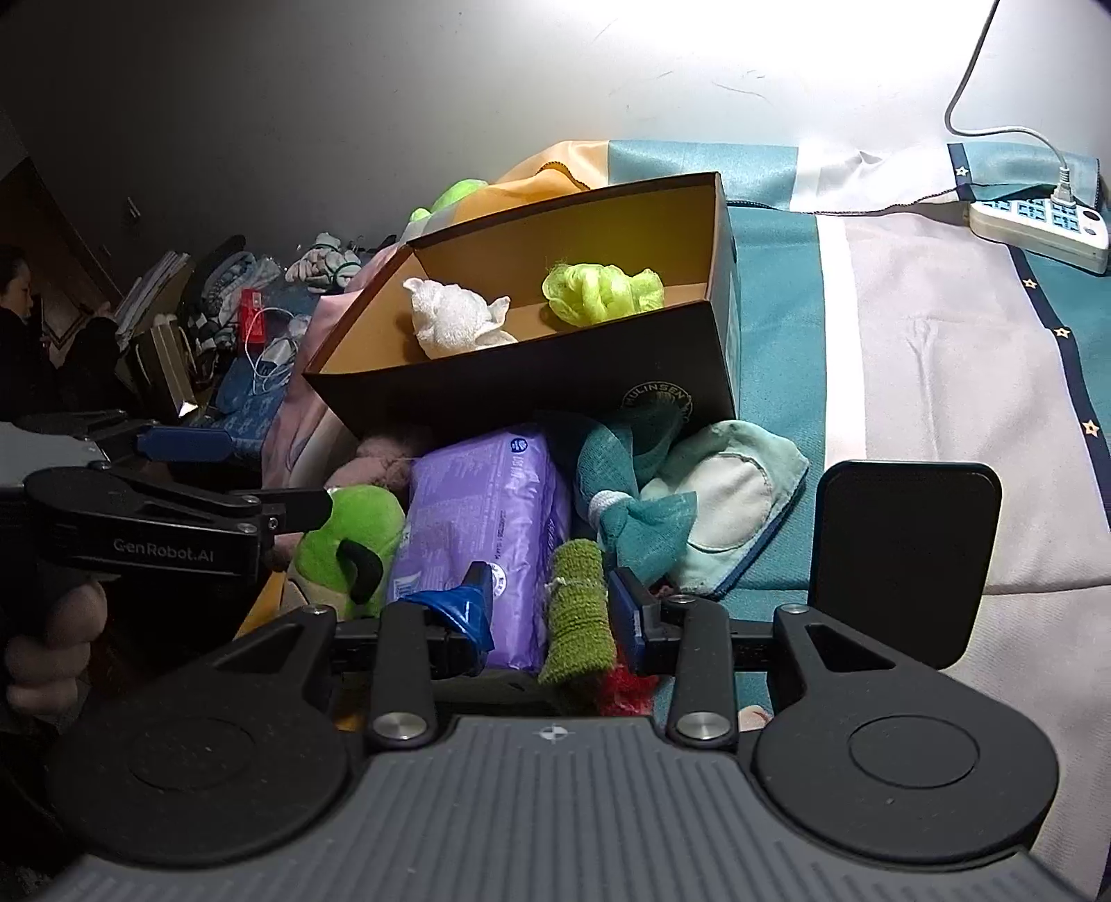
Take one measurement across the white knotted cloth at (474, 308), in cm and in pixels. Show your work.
Physical size: about 9.5 cm
Edges: (412, 320), (509, 302)
Apparent size = sqrt((509 - 412)^2 + (320 - 302)^2) = 99 px
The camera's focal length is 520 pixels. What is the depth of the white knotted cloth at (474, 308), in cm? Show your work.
Distance from the camera = focal length * physical size / apparent size = 520 * 9.5 / 99 = 49.9 cm
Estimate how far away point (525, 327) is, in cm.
50.6
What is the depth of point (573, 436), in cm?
30.8
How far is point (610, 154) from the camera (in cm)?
56.9
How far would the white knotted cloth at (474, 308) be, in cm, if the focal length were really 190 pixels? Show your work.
Distance from the camera = focal length * physical size / apparent size = 190 * 9.5 / 99 = 18.2 cm
